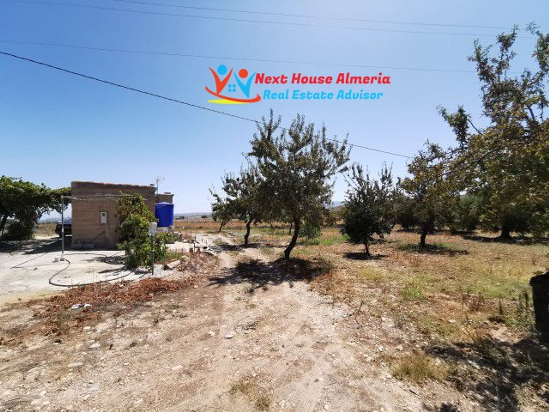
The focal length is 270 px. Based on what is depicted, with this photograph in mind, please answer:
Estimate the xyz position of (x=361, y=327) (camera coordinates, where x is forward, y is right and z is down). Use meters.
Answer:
(6.55, 2.13, 2.97)

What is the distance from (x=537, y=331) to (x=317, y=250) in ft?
48.3

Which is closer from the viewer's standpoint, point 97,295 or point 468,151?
point 468,151

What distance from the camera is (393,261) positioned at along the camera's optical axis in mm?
15461

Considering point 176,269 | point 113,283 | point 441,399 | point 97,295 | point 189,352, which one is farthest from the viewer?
point 176,269

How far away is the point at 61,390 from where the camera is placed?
13.4 ft

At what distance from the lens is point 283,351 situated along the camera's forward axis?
17.8ft

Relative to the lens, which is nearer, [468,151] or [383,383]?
[383,383]

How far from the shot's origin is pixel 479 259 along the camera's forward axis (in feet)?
51.4

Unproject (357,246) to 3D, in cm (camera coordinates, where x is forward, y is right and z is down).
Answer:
(2323, 719, 348)

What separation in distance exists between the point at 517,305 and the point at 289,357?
23.1 ft

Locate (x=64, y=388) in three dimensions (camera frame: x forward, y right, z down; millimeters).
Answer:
(4152, -3243, 2819)

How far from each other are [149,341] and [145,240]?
24.1ft

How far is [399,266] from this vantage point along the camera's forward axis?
13.9 metres

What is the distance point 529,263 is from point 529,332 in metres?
10.8

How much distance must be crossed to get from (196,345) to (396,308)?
555 centimetres

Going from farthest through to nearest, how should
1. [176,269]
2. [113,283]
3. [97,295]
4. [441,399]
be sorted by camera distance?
[176,269] → [113,283] → [97,295] → [441,399]

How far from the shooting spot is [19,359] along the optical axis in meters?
4.95

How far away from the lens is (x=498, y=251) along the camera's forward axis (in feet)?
61.1

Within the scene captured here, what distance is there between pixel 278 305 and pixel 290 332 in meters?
1.95

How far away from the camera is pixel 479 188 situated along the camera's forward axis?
572 cm

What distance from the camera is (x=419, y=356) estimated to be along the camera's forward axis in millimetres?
5117

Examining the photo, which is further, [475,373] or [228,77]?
[228,77]
